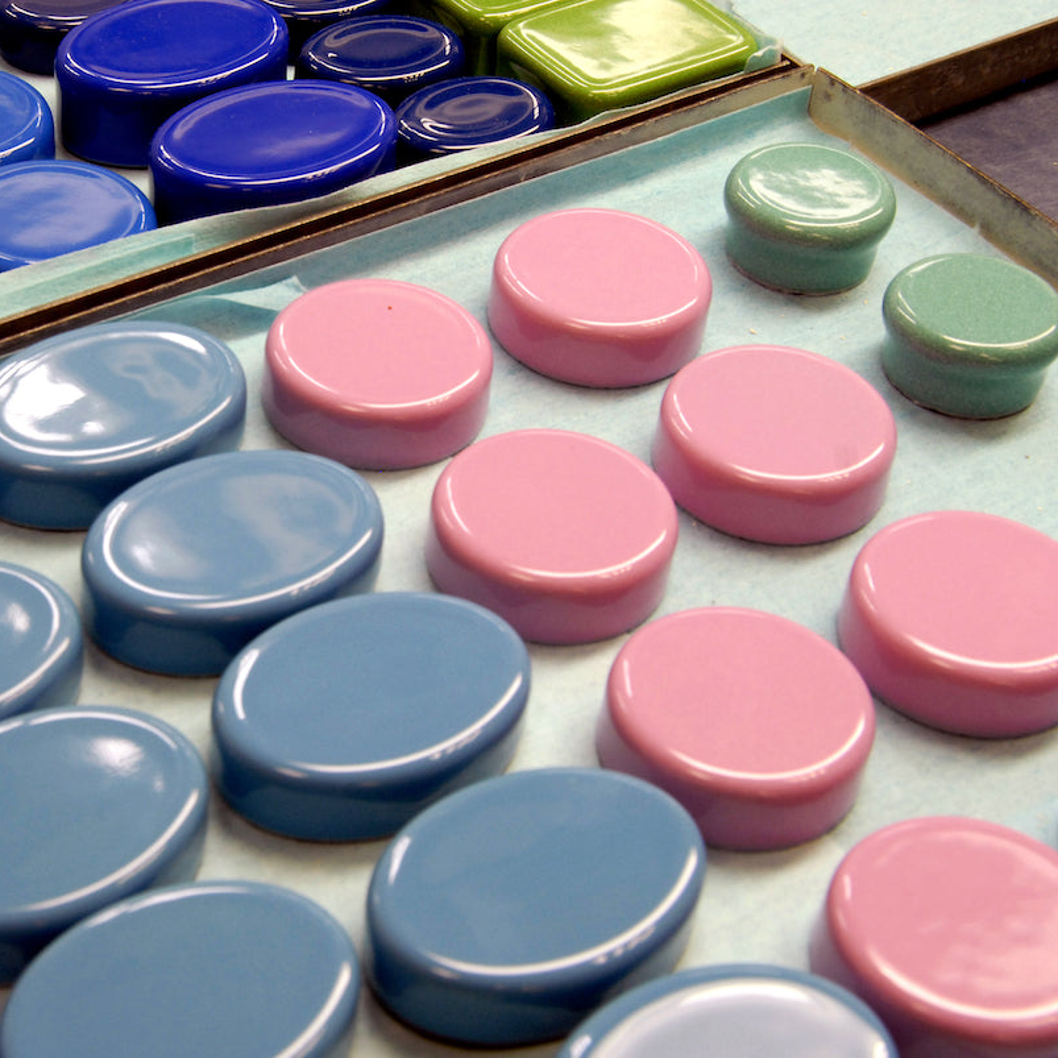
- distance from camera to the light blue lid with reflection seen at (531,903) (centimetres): 30.8
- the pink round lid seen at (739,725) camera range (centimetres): 33.3
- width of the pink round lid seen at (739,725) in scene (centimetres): 4.1
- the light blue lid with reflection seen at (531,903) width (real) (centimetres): 5.0
